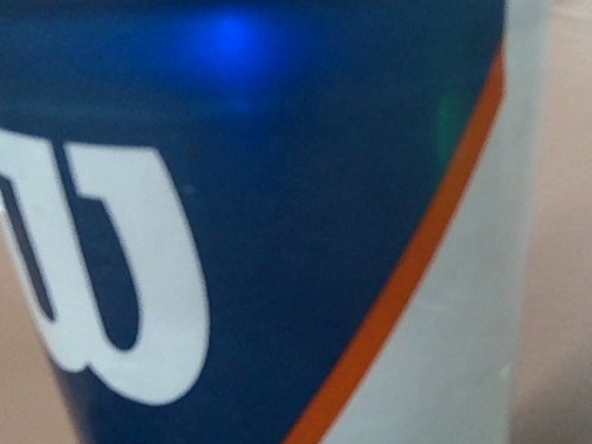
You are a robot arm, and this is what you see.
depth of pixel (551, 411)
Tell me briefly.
It's roughly 264 millimeters from the lens.
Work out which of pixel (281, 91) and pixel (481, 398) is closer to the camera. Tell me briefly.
The nearer one is pixel (281, 91).
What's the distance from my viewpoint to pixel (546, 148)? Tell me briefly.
Depth: 474 millimeters.
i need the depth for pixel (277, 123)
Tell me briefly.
64 millimeters.
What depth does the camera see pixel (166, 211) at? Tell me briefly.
It's 69 millimeters away.
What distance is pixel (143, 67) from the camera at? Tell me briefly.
Roughly 64 millimeters.
